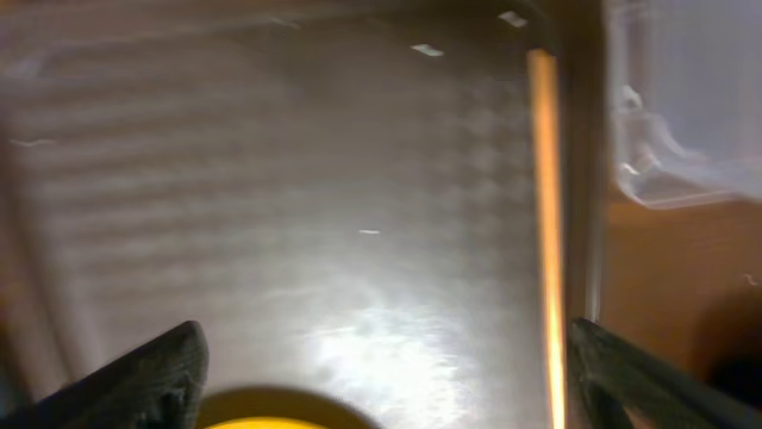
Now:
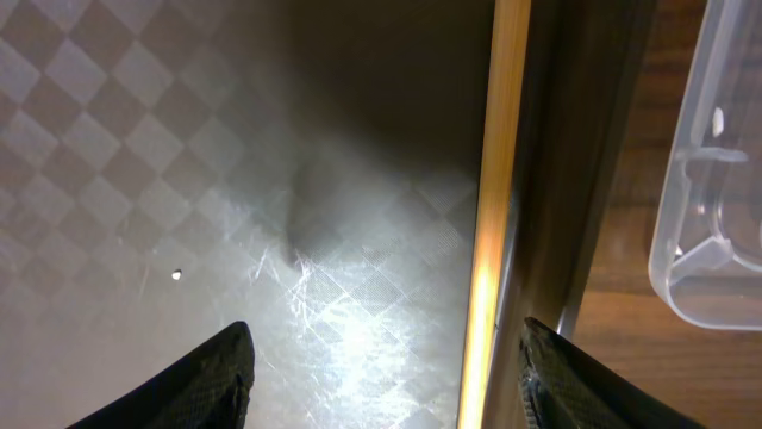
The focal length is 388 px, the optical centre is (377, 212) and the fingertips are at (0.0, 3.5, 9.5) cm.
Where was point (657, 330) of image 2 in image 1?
[640, 223]
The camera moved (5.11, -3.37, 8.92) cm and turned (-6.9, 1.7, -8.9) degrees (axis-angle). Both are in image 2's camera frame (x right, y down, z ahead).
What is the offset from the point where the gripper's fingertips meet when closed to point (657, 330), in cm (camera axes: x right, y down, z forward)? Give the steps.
Match in image 1: (640, 223)
Lens distortion: small
Corrected for the turn = (640, 223) rotated by (6.9, -1.7, 8.9) degrees = (622, 216)
Shift in y = 216 − 330 = -114 px
Pixels from centre = 216 − 212 = 4 px
Depth = (focal length × move down − pixels from centre × move ahead) / shift = (388 × (-3.37) − 4 × 8.92) / (-114) = (-1307.56 − 35.68) / (-114) = -1343.24 / (-114) = 11.8 cm
Right of the camera = (x − centre x) × depth / focal length = (657 − 377) × 11.8 / 388 = 8.5 cm
Down from the camera = (y − centre y) × depth / focal length = (330 − 212) × 11.8 / 388 = 3.6 cm
Offset = (right, down, depth) − fingertips = (8.5, 3.6, 11.8) − (0.0, 3.5, 9.5) = (8.5, 0.1, 2.3) cm
Between the fingers? no
